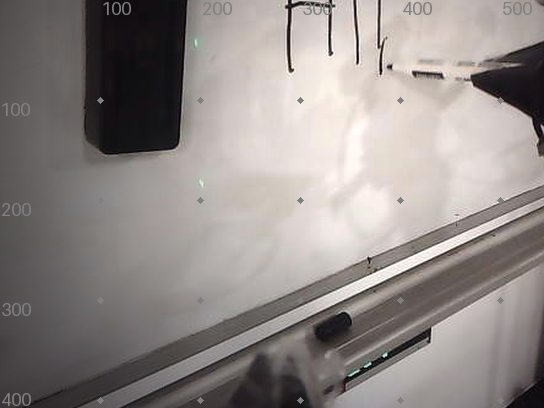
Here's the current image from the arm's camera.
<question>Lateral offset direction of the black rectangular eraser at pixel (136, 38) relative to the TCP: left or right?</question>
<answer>left</answer>
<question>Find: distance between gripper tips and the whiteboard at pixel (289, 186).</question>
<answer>35.8 centimeters</answer>
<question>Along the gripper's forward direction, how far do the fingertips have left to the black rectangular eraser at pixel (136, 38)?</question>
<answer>24.0 centimeters</answer>
